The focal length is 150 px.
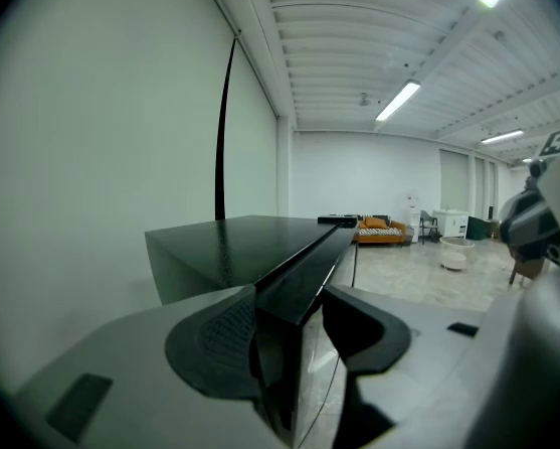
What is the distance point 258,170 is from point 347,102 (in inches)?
93.40

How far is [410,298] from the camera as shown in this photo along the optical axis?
1.373 metres

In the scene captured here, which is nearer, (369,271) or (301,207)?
(369,271)

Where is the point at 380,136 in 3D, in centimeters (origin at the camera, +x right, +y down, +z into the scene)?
(261.8, -227.3, 311.4)

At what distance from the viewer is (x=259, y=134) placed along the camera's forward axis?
1.670m

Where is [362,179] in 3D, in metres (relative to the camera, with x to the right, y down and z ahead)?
(2.078, -1.112, 3.421)

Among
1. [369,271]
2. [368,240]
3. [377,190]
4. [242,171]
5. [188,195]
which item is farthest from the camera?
[377,190]

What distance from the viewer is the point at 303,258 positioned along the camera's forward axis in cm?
15.4

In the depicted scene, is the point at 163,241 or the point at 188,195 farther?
the point at 188,195

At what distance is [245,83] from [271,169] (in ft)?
4.379

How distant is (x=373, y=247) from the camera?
10.203 ft

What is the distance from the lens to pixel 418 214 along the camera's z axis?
299.2 centimetres

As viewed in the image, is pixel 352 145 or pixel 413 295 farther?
pixel 352 145

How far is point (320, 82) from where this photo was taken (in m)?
1.778

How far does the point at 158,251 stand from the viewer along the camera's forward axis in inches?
9.23

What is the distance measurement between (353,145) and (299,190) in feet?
6.044

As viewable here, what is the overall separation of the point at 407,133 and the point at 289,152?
131.01 inches

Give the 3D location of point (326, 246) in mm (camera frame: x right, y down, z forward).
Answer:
(56, 27, 180)

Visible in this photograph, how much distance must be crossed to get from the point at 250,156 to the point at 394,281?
2463 millimetres

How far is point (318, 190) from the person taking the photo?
12.052ft

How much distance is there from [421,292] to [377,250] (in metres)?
1.600

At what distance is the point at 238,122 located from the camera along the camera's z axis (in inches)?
44.59

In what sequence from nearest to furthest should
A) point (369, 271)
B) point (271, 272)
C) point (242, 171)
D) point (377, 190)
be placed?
point (271, 272), point (242, 171), point (369, 271), point (377, 190)
